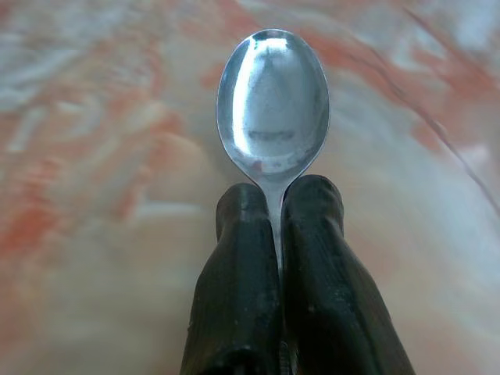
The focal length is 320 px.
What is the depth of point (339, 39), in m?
0.197
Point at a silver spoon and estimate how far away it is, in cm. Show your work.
Location: (273, 102)
Edge pixels: (217, 125), (313, 159)
Apparent size = √((313 − 217)² + (159 − 125)²) = 102 px
True size ≈ 3.9 cm
Depth = focal length × true size ÷ apparent size = 320 × 3.9 ÷ 102 = 12.2 cm
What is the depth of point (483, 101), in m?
0.153
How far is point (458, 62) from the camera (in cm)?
17.2
